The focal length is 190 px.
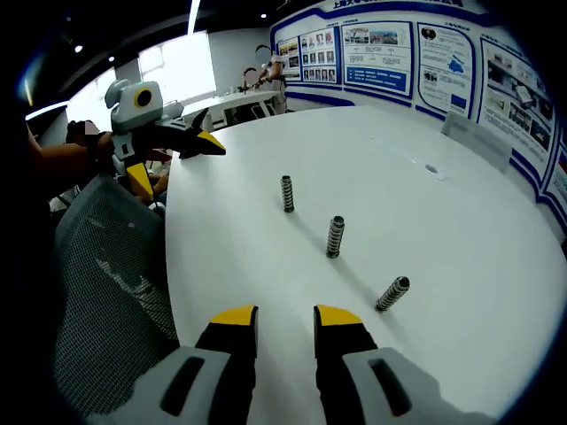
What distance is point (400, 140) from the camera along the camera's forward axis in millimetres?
514

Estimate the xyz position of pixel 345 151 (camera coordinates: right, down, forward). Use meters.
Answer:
(0.150, -0.169, 0.440)

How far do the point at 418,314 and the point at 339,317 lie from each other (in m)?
0.151

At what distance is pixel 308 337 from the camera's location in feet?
0.510

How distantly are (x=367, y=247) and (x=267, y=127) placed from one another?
1.923 ft

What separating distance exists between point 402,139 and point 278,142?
431 mm

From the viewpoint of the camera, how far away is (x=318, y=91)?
2816 millimetres

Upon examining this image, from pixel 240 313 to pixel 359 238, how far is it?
195 millimetres

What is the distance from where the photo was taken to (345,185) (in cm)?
33.1

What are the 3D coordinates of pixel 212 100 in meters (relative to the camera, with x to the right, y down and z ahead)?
(-1.137, -1.782, 2.264)

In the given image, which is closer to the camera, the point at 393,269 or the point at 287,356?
the point at 287,356

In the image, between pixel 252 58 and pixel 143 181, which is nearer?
pixel 143 181

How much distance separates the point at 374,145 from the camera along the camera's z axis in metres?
0.470

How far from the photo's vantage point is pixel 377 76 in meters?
1.678

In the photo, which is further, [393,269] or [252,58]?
[252,58]

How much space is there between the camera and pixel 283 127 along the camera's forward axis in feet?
2.068

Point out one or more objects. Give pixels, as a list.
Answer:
- mesh chair (106, 266)

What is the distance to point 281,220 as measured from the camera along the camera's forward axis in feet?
0.915
